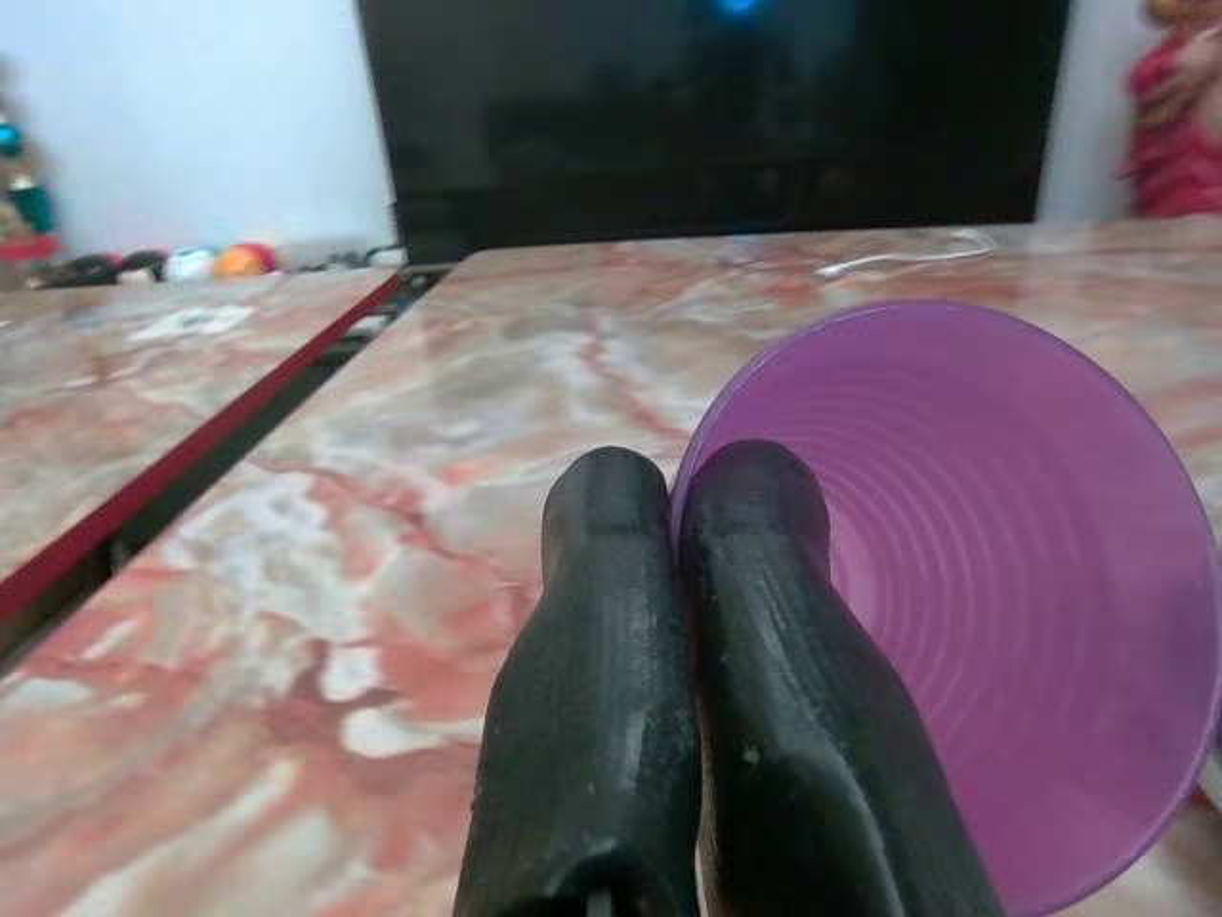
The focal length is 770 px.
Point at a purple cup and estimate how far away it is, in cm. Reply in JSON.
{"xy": [1024, 554], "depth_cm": 12.6}
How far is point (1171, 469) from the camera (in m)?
0.10
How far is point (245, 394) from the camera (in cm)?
60.1
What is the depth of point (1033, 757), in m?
0.12
